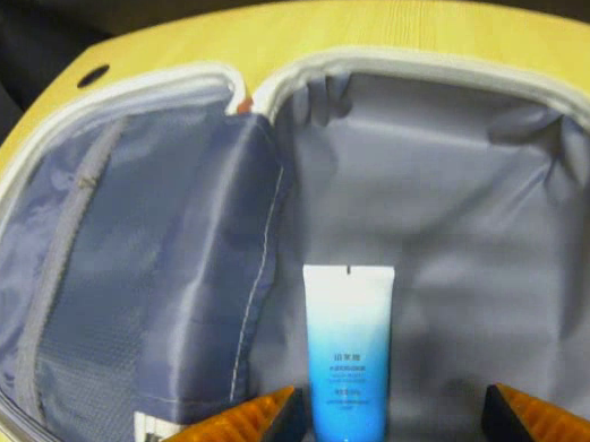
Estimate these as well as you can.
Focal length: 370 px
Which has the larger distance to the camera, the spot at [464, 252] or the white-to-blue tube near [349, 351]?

The spot at [464, 252] is deeper.

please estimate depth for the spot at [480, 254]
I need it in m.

0.174m or so.

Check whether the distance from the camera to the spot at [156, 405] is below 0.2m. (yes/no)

yes

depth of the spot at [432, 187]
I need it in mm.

It's roughly 198mm from the lens.

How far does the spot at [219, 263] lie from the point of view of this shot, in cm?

I'd estimate 13.9cm.

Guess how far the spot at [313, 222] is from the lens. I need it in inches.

About 7.8in.

